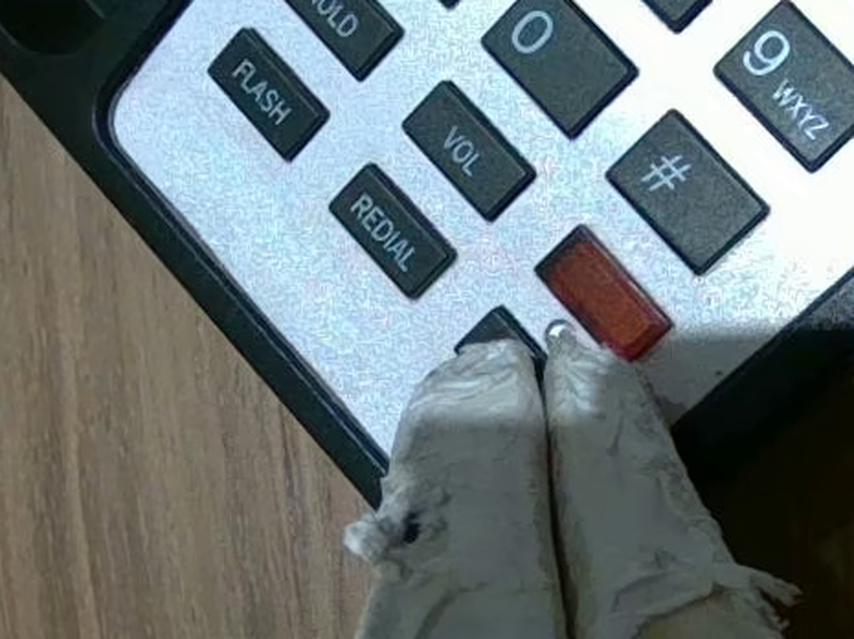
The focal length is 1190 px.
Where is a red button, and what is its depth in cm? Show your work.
Position in the image: (597, 289)
Edges: (556, 246), (649, 348)
Size in pixels = sqrt((649 - 556)^2 + (348 - 246)^2) = 138 px
Real size ≈ 1.5 cm
Depth = focal length * real size / size in pixels = 1190 * 1.5 / 138 = 12.9 cm
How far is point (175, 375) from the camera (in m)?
0.175
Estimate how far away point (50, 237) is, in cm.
18.0
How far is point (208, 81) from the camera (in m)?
0.141
